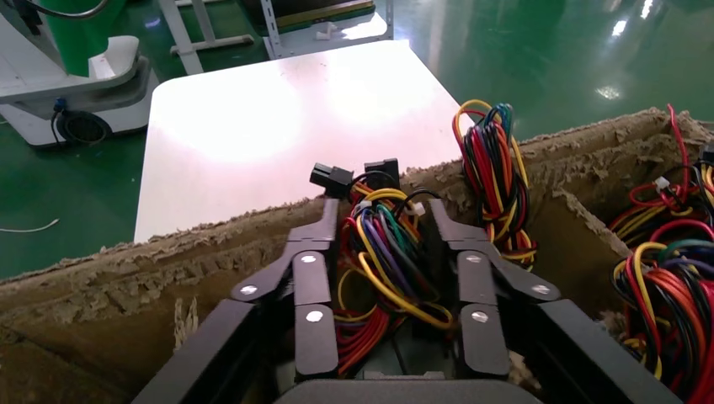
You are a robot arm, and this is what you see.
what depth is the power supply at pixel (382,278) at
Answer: 156 mm
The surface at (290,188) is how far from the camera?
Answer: 583 mm
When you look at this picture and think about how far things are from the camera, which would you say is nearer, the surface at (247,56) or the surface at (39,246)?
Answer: the surface at (39,246)
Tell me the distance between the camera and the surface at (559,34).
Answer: 2237 mm
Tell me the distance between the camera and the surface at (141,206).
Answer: 574 mm
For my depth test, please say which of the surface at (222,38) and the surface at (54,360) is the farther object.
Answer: the surface at (222,38)
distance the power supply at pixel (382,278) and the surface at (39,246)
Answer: 1743 mm
